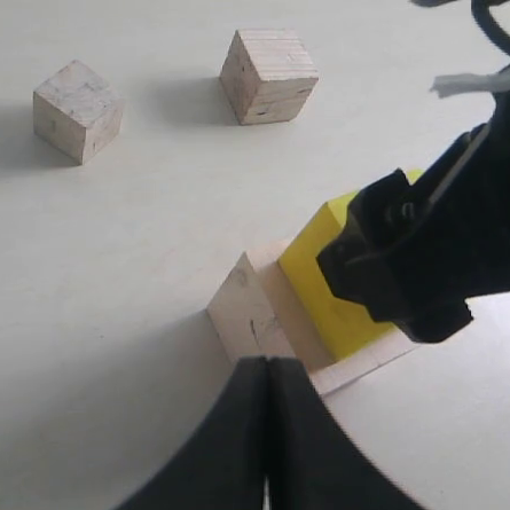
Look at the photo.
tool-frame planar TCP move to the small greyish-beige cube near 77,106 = Left by 11.7 centimeters; up by 3.3 centimeters.
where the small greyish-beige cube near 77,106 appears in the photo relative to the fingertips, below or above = Above.
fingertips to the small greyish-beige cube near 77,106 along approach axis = 25.1 centimeters.
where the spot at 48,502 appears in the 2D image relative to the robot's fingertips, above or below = Below.
